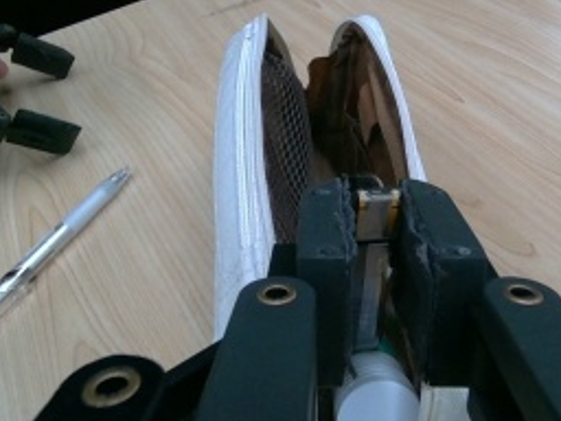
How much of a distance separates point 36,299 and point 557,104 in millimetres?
349

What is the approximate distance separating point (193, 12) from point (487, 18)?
0.871 ft

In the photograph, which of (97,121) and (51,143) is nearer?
(51,143)

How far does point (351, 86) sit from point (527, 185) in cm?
12.3

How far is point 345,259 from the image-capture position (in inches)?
3.03

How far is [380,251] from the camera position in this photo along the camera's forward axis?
9.8 cm

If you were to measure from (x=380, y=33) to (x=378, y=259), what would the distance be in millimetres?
146

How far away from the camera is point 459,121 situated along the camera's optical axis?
0.314m

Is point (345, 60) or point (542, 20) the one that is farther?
point (542, 20)

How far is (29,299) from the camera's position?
10.91 inches

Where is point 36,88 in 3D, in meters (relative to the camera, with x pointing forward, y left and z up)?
(0.402, 0.195, 0.099)

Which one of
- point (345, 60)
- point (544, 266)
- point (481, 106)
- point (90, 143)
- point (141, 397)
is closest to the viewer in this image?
point (141, 397)

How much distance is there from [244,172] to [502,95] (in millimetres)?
251

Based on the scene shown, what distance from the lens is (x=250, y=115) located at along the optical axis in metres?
0.167

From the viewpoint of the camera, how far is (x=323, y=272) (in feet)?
0.254

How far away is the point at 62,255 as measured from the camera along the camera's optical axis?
292mm

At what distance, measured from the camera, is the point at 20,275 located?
0.276 meters

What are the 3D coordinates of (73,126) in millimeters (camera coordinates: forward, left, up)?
(333, 138, 57)

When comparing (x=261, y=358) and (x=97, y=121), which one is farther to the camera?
(x=97, y=121)

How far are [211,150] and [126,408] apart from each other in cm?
28.3

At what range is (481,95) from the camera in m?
0.327

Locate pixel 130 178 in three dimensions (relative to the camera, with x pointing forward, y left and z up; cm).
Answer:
(32.4, 9.7, 2.1)

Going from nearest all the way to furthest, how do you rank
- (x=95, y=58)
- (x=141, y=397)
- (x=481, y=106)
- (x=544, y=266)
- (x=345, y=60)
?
(x=141, y=397), (x=544, y=266), (x=345, y=60), (x=481, y=106), (x=95, y=58)
